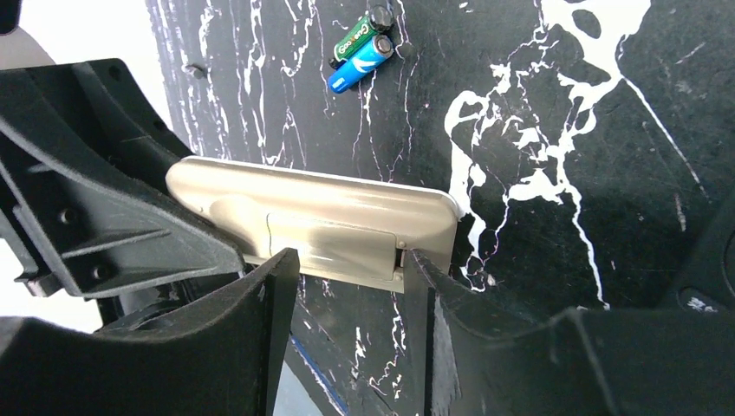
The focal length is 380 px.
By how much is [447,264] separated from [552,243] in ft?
0.135

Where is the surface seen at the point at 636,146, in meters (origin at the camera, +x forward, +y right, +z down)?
(0.099, 0.071, -0.017)

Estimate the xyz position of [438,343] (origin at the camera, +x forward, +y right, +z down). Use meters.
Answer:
(0.077, 0.014, 0.027)

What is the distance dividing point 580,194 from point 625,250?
2.0 centimetres

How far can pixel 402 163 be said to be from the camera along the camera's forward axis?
17.6cm

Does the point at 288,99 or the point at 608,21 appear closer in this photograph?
the point at 608,21

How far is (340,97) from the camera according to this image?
0.664ft

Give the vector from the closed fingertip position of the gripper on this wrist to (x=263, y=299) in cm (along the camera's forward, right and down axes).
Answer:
(-5.0, -2.0, 0.6)

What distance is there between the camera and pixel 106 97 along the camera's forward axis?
179mm

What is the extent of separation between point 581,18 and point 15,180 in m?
0.210

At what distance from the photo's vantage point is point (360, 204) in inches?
5.90

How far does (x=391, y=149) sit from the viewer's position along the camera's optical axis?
0.590 ft

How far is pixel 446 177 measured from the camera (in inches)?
6.14

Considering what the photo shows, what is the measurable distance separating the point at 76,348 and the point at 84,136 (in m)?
0.179

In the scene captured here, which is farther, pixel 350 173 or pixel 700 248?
pixel 350 173

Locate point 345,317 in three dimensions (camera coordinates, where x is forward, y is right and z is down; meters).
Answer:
(0.276, -0.017, 0.078)

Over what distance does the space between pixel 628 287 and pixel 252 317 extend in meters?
0.106

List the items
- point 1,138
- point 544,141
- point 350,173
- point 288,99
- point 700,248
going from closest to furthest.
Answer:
point 700,248, point 544,141, point 1,138, point 350,173, point 288,99

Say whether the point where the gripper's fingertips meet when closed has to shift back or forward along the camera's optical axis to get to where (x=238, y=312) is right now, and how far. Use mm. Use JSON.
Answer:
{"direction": "back", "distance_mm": 66}

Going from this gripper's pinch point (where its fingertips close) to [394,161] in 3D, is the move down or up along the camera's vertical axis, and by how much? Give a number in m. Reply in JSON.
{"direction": "up", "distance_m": 0.042}

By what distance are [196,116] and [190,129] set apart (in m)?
0.051

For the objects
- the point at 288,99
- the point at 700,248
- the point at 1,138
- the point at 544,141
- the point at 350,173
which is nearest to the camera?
the point at 700,248

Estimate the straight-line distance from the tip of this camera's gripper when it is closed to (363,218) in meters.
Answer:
0.016

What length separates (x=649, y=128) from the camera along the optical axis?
9.5cm

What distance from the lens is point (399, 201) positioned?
14.8cm

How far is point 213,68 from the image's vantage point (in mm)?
358
